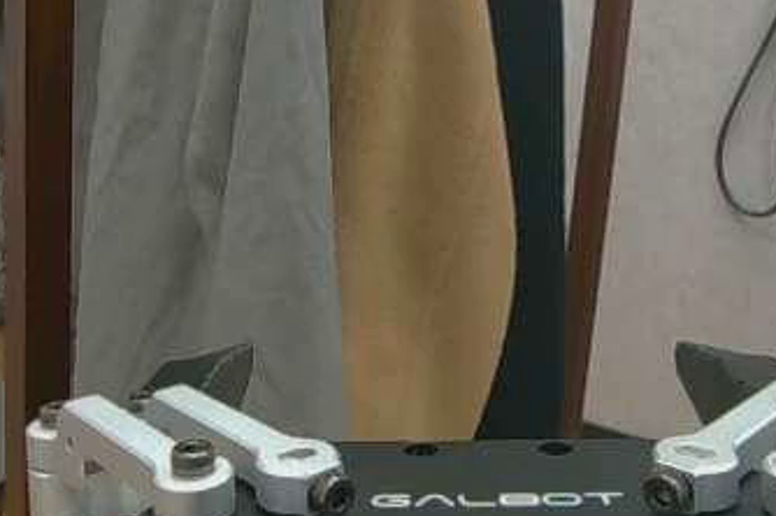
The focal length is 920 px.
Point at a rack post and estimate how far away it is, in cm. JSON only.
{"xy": [38, 45], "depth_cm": 64.7}
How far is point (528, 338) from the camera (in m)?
0.715
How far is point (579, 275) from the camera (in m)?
1.224
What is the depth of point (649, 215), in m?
2.010
